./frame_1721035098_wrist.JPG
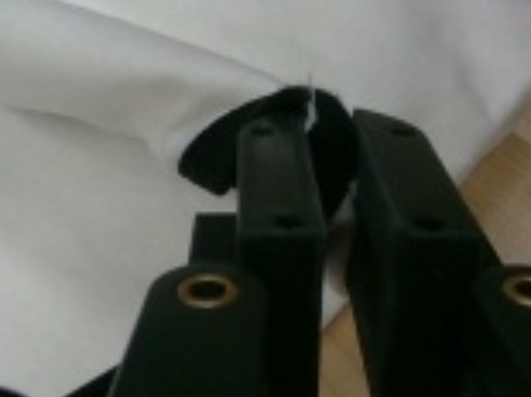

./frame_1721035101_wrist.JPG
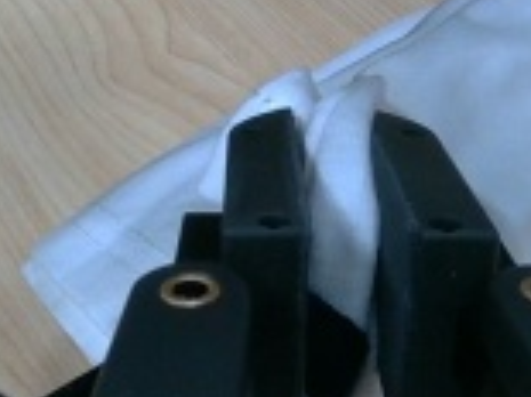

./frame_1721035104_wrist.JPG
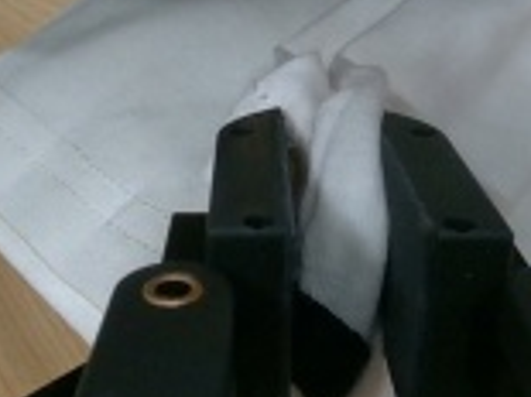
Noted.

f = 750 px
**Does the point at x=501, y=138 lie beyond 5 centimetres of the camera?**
yes

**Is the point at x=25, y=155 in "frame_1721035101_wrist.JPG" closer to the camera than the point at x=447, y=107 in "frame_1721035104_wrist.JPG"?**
no

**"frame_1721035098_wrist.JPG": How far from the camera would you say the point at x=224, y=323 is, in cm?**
roughly 7 centimetres

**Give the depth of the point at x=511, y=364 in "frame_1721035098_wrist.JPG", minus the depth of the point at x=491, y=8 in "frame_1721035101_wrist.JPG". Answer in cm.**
-7 centimetres

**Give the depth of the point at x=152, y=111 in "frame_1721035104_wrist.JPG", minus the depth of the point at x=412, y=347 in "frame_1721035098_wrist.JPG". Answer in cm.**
12 centimetres

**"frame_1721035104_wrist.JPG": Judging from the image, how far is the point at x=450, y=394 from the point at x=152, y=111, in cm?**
roughly 14 centimetres

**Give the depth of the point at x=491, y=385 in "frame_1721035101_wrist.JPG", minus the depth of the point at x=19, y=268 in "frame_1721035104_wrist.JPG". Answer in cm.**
-11 centimetres

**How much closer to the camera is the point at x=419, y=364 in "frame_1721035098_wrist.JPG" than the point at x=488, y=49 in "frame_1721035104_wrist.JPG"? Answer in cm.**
4 centimetres

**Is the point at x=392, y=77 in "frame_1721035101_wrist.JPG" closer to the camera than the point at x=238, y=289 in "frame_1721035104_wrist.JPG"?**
no

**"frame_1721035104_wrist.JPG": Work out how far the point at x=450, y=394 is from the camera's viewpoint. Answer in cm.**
roughly 8 centimetres

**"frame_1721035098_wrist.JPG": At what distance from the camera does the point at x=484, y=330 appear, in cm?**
roughly 7 centimetres

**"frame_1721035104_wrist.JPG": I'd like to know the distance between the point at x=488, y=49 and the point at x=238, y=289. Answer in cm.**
roughly 7 centimetres

